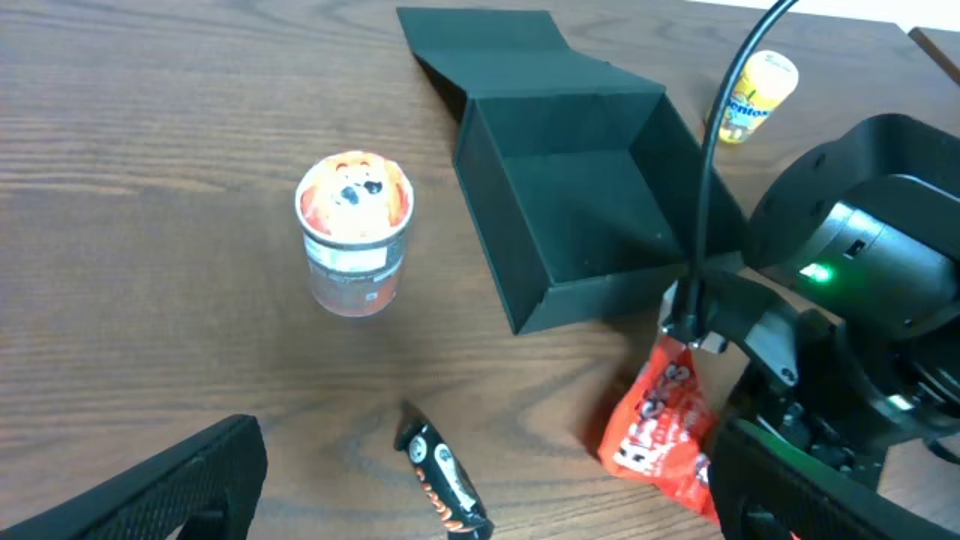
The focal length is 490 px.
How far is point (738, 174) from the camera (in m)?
0.548
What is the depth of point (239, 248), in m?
0.366
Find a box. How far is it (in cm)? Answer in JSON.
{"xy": [578, 158], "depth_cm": 49.5}
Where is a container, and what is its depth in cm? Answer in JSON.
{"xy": [354, 189], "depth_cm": 30.0}
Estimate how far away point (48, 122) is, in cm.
38.5
